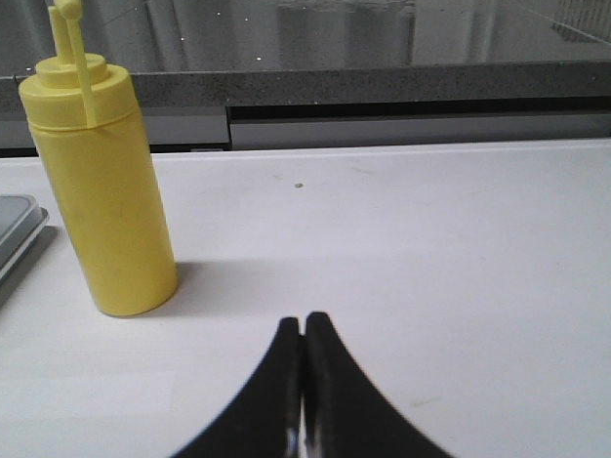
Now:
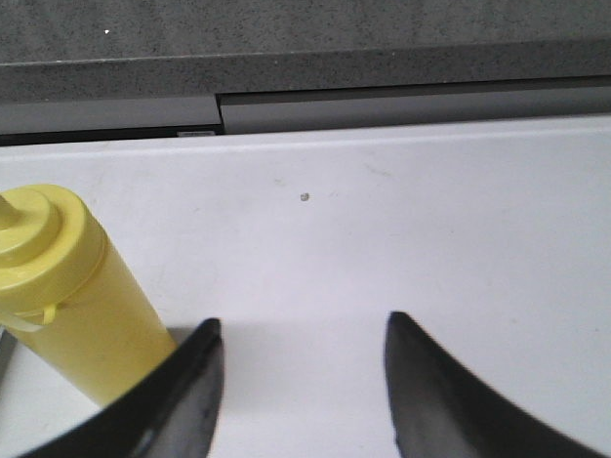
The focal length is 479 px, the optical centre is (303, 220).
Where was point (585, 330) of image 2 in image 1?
[546, 264]
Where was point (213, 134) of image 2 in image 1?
[221, 150]
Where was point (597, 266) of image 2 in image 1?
[556, 225]
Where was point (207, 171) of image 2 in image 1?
[215, 170]
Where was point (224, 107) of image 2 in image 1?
[232, 126]
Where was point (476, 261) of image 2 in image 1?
[448, 222]
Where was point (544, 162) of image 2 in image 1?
[506, 165]
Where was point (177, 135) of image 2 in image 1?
[190, 150]
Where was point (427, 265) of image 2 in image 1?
[405, 225]
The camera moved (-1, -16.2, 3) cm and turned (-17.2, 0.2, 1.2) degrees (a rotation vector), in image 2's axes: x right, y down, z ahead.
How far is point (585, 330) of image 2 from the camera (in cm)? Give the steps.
Match in image 1: (546, 264)
Lens distortion: small
With the camera's turn undone = (546, 264) rotated by (17.2, -0.2, -1.2) degrees = (548, 113)
Shift in y = 113 - 330 = -217 px
Pixels from centre = 113 - 220 = -107 px
Depth = (focal length × move down - pixels from centre × move ahead) / shift = (479 × (-16.2) - (-107) × 3) / (-217) = (-7759.8 - (-321)) / (-217) = -7438.8 / (-217) = 34.3 cm
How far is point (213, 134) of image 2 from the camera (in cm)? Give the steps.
Match in image 1: (221, 150)
Lens distortion: small
With the camera's turn undone = (221, 150) rotated by (17.2, -0.2, -1.2) degrees = (208, -7)
Shift in y = -7 - 134 = -141 px
Pixels from centre = -7 - 220 = -227 px
Depth = (focal length × move down - pixels from centre × move ahead) / shift = (479 × (-16.2) - (-227) × 3) / (-141) = (-7759.8 - (-681)) / (-141) = -7078.8 / (-141) = 50.2 cm
